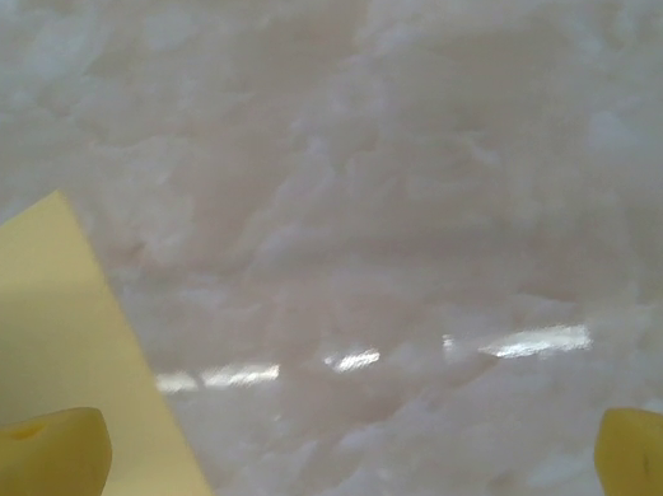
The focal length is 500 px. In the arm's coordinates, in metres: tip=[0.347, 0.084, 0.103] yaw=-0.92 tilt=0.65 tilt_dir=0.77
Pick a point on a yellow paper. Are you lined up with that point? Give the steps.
Yellow paper: at (40, 342)
Going straight down, the gripper lands at: (374, 386)
Offset right in the image ≈ -0.135 m
Offset up in the image ≈ 0.016 m
Image right, in the arm's axes = (cos(yaw), sin(yaw)) = (cos(-0.92), sin(-0.92)) = (0.606, -0.796)
Image up, in the arm's axes = (-sin(yaw), cos(yaw)) = (0.796, 0.606)
Move = offset right * image right + offset up * image up = -0.135 * (0.606, -0.796) + 0.016 * (0.796, 0.606) = (-0.069, 0.117) m
New position = tip + move = (0.347, 0.084) + (-0.069, 0.117) = (0.278, 0.201) m
Distance to move = sqrt((-0.069)^2 + 0.117^2) = 0.136 m
Lined up (within 0.02 m)? 0.136 >= 0.02, so no
